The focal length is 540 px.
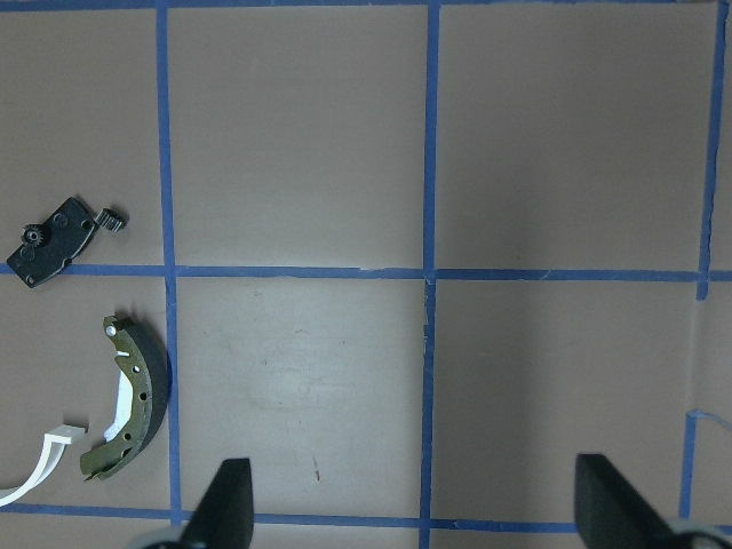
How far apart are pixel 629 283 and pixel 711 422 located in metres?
0.153

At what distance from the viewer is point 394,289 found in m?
0.482

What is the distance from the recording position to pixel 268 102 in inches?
18.14

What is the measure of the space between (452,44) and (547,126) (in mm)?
106

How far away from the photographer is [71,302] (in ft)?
1.625

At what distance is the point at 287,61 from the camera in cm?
45.4

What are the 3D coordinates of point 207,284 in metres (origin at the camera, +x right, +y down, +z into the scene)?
(-0.153, 0.010, 0.488)

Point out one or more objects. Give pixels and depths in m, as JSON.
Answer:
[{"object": "black plate", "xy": [52, 239], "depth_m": 0.475}]

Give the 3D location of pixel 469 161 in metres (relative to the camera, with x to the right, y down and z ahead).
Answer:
(0.081, -0.096, 0.463)

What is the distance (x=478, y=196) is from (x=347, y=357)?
0.614 feet

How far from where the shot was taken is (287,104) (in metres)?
0.460

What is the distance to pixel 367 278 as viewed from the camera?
0.481m

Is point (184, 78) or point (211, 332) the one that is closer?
point (184, 78)

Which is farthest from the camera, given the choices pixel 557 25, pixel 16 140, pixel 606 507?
pixel 16 140

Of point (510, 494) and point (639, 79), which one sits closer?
point (639, 79)

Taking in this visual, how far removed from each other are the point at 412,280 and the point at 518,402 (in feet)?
0.490

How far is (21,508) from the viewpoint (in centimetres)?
52.4

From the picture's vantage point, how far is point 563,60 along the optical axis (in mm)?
446
